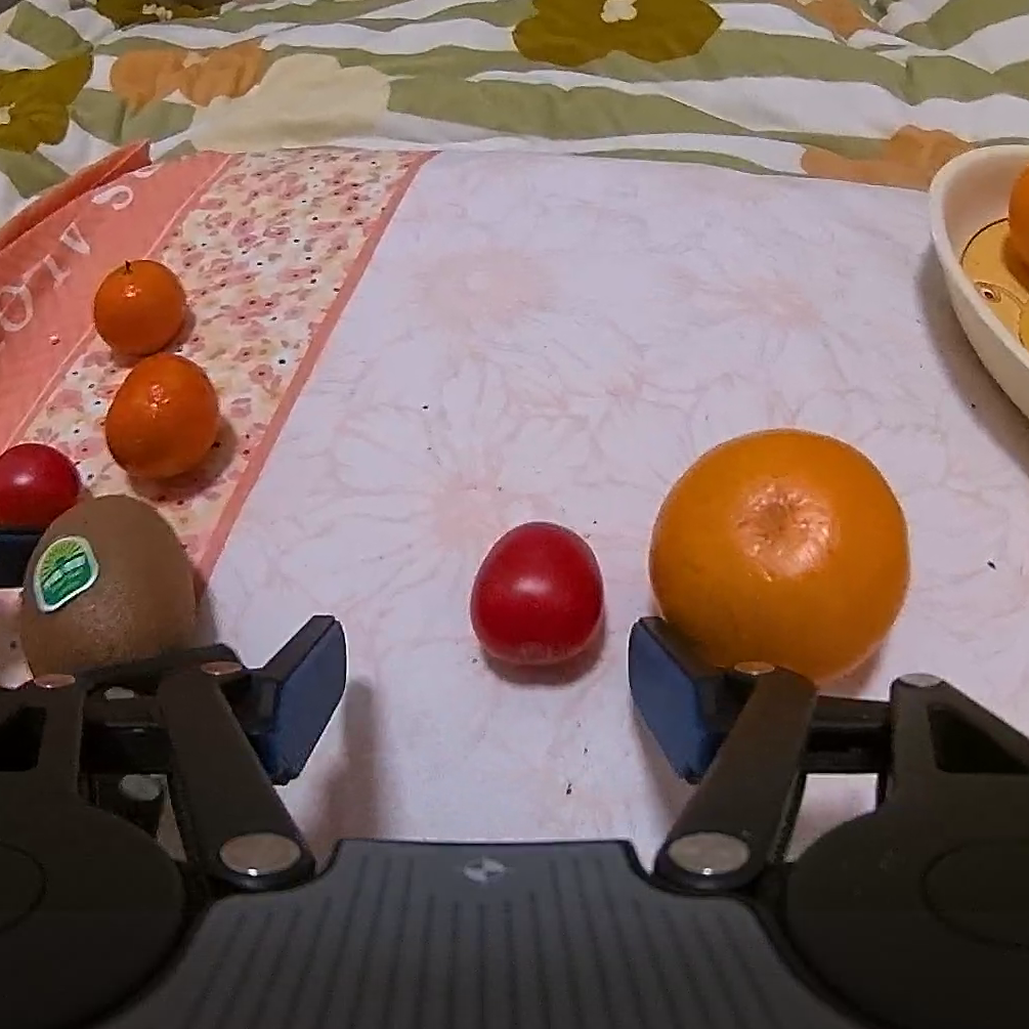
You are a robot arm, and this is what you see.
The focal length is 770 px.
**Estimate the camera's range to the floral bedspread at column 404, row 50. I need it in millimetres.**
Looking through the camera, the floral bedspread at column 404, row 50 is about 858 mm away.

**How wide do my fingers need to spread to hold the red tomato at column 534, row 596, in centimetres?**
To grasp the red tomato at column 534, row 596, the gripper must open about 3.0 cm.

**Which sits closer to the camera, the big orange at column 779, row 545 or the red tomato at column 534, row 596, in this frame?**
Of the big orange at column 779, row 545 and the red tomato at column 534, row 596, the camera is closer to the big orange.

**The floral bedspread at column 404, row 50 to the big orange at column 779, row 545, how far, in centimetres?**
The real-world distance between the floral bedspread at column 404, row 50 and the big orange at column 779, row 545 is approximately 89.6 cm.

